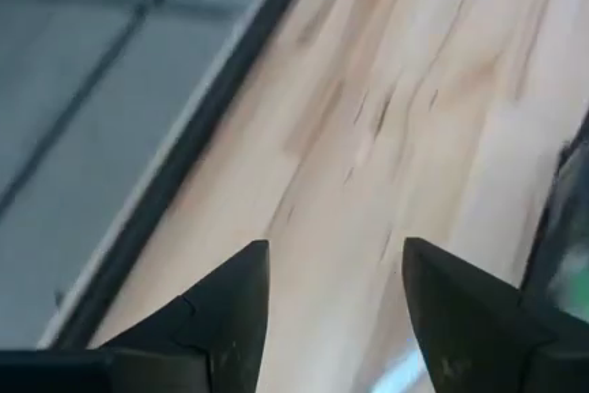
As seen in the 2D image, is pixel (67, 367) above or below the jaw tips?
below
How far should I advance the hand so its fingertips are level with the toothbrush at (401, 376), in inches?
4.7 inches
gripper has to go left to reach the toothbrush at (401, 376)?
nope
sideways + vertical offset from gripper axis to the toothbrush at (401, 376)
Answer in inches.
right 2.1 inches, down 6.2 inches
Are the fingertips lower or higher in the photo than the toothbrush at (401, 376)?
higher
